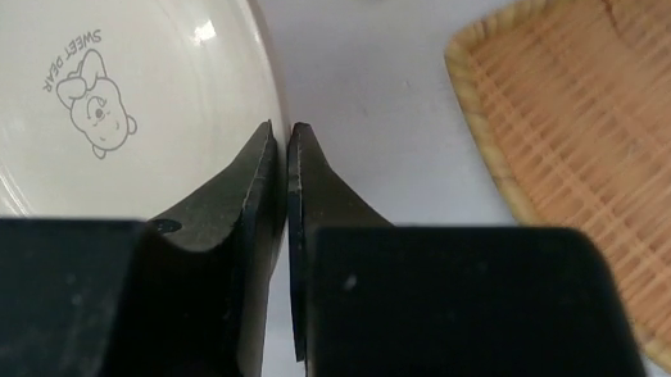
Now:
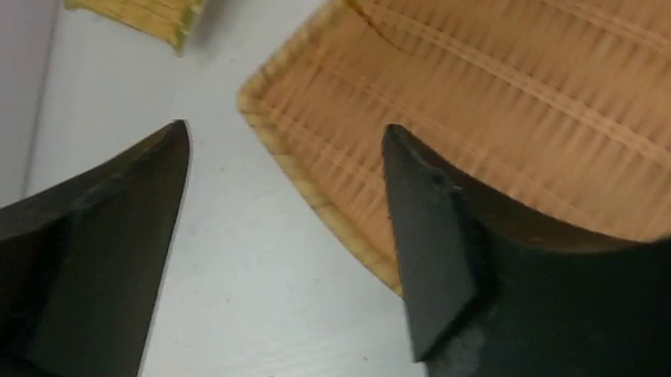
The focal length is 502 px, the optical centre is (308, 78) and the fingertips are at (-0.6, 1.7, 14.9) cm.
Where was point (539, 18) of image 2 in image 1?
out of view
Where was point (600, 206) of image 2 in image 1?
out of view
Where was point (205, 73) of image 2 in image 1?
[371, 7]
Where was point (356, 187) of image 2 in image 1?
[542, 170]
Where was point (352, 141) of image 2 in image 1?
[547, 123]
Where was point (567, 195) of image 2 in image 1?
out of view
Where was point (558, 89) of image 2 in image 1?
out of view
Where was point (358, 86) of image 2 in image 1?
[570, 70]
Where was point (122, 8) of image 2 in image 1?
out of view
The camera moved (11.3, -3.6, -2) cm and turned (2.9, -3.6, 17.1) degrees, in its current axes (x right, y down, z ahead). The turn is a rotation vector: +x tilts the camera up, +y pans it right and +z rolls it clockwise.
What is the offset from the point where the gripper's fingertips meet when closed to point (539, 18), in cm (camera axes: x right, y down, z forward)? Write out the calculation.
Same point in image 1: out of view, so can't triangulate
Depth by eye: about 22.1 cm
Right of the camera = (x - centre x) * depth / focal length = (539 - 308) * 22.1 / 502 = 10.2 cm
Down from the camera = (y - centre y) * depth / focal length = (18 - 78) * 22.1 / 502 = -2.6 cm
Offset = (right, down, depth) - fingertips = (10.2, -2.6, 22.1) - (-0.6, 1.7, 14.9) = (10.8, -4.3, 7.2) cm
Between the fingers? no
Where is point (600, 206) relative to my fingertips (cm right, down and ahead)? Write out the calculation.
Same point in image 1: out of view, so can't triangulate
Depth by eye: about 20.6 cm
Right of the camera: about 12.2 cm
Down from the camera: about 5.3 cm
Offset = (right, down, depth) - fingertips = (12.2, 5.3, 20.6) - (-0.6, 1.7, 14.9) = (12.8, 3.6, 5.7) cm
Between the fingers? no
